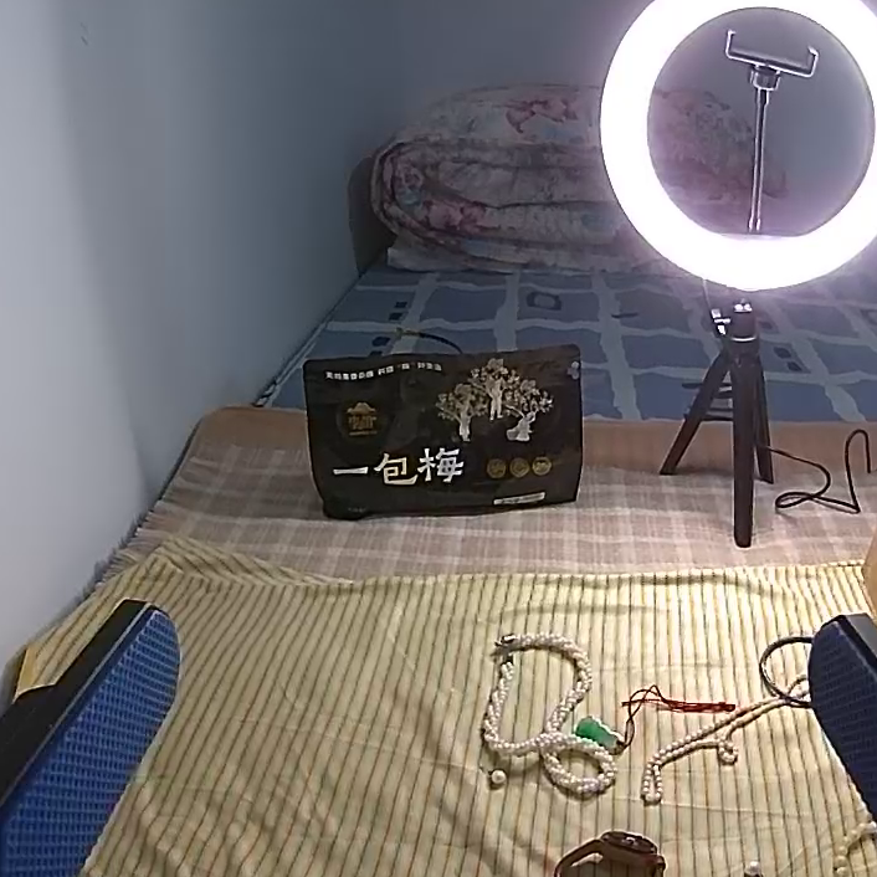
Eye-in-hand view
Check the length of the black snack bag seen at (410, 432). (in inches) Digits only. 9.2
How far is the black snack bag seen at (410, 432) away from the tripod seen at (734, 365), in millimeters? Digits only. 283
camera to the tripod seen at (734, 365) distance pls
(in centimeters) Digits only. 63.0
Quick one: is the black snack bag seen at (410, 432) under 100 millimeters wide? no
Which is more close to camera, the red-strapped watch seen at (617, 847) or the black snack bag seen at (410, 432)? red-strapped watch
